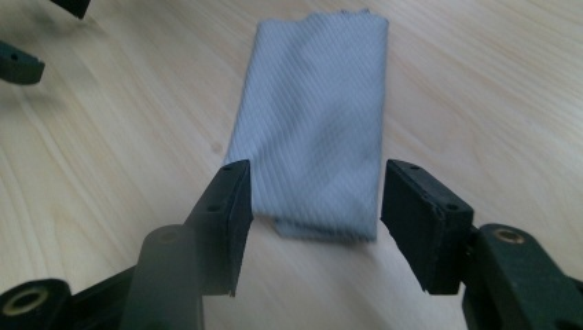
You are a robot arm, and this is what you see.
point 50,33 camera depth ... 0.203 metres
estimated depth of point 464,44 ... 0.182 metres
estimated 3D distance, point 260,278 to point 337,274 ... 0.033 metres
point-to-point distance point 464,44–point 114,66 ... 0.217 metres
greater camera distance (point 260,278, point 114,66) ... Point 114,66
